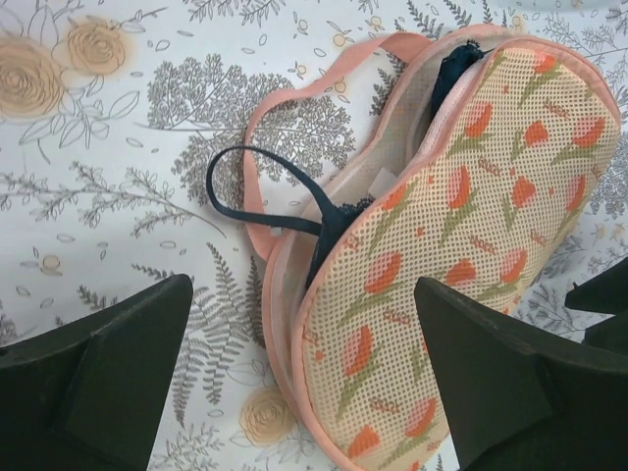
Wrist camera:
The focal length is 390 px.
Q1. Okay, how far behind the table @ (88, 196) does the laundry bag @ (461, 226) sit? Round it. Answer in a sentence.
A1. The difference in camera distance, the laundry bag @ (461, 226) minus the table @ (88, 196), is 4 cm.

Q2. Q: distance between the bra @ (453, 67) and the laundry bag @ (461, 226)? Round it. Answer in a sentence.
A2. The laundry bag @ (461, 226) lies at a distance from the bra @ (453, 67) of about 10 cm.

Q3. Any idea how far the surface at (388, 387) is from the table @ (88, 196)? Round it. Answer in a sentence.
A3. The distance from the surface at (388, 387) to the table @ (88, 196) is 20 cm.

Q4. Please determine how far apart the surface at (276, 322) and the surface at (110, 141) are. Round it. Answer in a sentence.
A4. The estimated distance from the surface at (110, 141) to the surface at (276, 322) is 13 cm.

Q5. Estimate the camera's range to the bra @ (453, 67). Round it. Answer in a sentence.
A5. The bra @ (453, 67) sits 24 cm from the camera.

